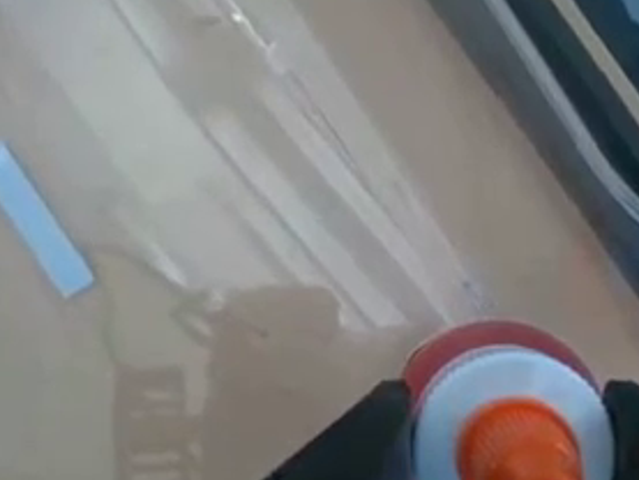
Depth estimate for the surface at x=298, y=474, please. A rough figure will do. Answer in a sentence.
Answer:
The range from the camera to the surface at x=298, y=474 is 0.07 m.
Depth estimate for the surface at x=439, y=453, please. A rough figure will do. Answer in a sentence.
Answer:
The range from the camera to the surface at x=439, y=453 is 0.10 m.
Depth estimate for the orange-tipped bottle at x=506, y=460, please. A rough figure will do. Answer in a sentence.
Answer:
The range from the camera to the orange-tipped bottle at x=506, y=460 is 0.09 m.
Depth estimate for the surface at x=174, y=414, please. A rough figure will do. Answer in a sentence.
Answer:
The range from the camera to the surface at x=174, y=414 is 0.20 m.
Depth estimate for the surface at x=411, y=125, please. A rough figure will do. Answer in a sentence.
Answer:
The range from the camera to the surface at x=411, y=125 is 0.22 m.
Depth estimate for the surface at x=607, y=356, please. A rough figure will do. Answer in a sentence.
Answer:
The range from the camera to the surface at x=607, y=356 is 0.21 m.
